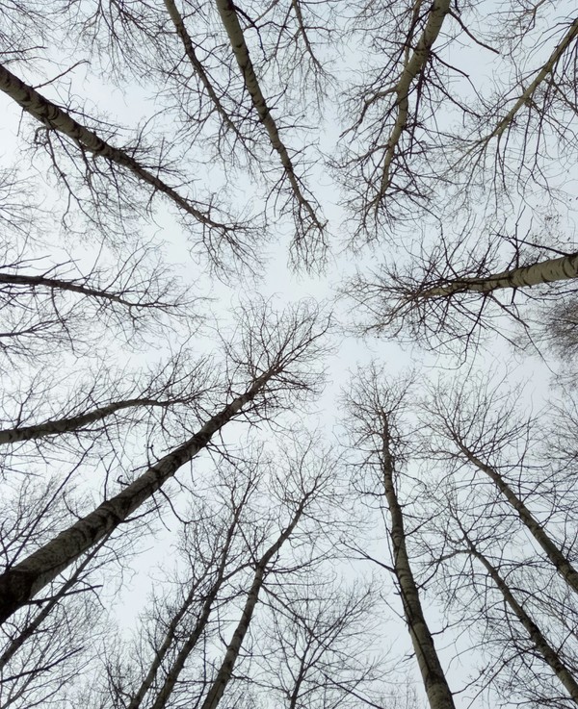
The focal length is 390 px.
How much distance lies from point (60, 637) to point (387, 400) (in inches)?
271

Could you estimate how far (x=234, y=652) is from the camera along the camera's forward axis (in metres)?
4.30

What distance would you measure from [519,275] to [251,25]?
3.53 metres

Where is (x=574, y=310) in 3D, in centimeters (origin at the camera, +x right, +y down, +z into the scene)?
(586, -91, 804)

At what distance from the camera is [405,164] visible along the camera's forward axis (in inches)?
185

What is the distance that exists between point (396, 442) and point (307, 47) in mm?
5772

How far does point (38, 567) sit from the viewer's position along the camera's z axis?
208 centimetres

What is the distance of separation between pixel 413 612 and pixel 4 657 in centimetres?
437

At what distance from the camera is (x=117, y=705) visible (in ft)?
12.5

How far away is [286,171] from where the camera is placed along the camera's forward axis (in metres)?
5.48

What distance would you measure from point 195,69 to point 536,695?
829 centimetres

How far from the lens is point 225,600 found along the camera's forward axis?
4.38m

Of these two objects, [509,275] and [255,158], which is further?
[255,158]

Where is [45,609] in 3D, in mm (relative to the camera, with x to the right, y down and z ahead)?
(-2671, 2803, 4301)

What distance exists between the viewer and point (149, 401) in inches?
242

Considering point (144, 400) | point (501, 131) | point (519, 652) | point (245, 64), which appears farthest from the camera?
point (144, 400)

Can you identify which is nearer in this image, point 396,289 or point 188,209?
point 396,289

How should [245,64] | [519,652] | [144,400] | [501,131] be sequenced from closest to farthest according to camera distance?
[519,652]
[245,64]
[501,131]
[144,400]

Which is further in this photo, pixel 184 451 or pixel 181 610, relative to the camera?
pixel 181 610

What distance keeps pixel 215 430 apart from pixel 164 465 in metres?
0.87

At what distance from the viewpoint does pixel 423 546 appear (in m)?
5.25

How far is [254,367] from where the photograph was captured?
5.68 meters

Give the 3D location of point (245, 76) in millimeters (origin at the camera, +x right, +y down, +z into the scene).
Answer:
(-471, -2993, 4211)
